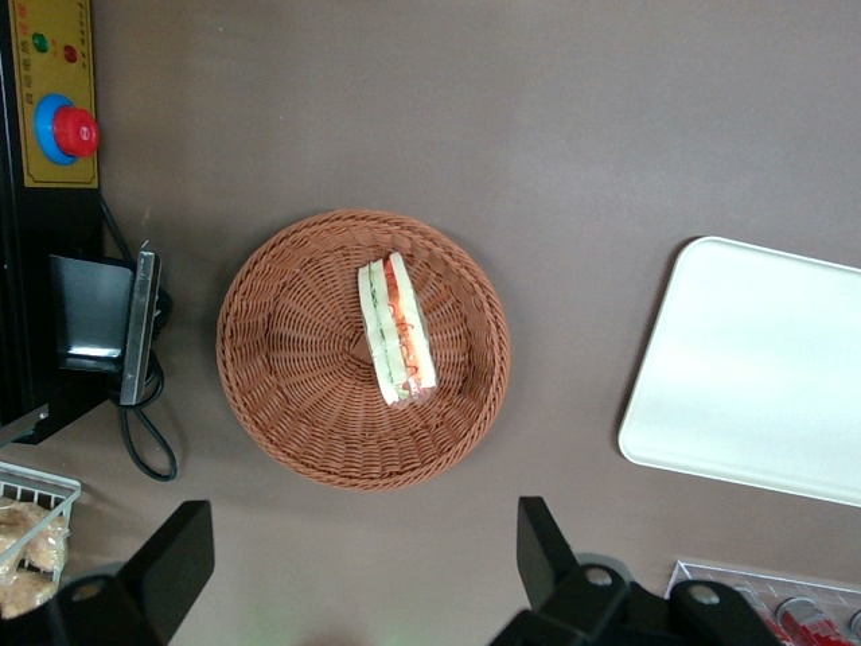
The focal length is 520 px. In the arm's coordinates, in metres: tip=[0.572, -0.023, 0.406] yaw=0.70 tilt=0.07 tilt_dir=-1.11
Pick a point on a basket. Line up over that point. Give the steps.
Basket: at (289, 365)
Where the gripper would land: (426, 295)
Gap right in the image ≈ -0.150 m
Gap up in the image ≈ -0.077 m
Image right, in the arm's axes = (cos(yaw), sin(yaw)) = (cos(0.70), sin(0.70)) = (0.765, 0.644)
Image up, in the arm's axes = (-sin(yaw), cos(yaw)) = (-0.644, 0.765)
Move = gap right × image right + gap up × image up = -0.150 × (0.765, 0.644) + (-0.077) × (-0.644, 0.765) = (-0.065, -0.156) m
Target = tip + move = (0.572, -0.023) + (-0.065, -0.156) = (0.507, -0.179) m
Length of the move = √((-0.065)² + (-0.156)²) = 0.169 m
Lined up before the move (within 0.02 m)? 0.169 ≥ 0.02, so no
